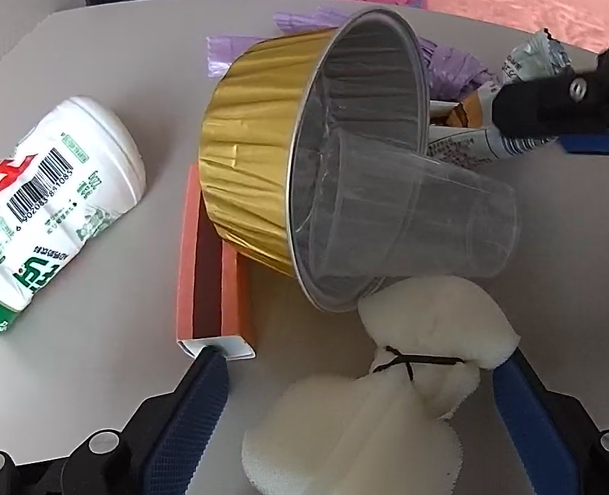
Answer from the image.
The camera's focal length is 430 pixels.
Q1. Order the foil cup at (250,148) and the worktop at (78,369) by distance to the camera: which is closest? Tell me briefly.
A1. the foil cup

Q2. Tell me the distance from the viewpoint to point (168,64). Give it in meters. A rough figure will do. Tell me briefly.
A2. It's 0.22 meters away.

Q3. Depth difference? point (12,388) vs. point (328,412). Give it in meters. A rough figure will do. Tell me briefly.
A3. by 0.03 meters

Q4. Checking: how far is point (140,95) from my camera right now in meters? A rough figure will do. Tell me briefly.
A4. I'd estimate 0.20 meters.

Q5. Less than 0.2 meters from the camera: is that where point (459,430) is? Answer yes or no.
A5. yes

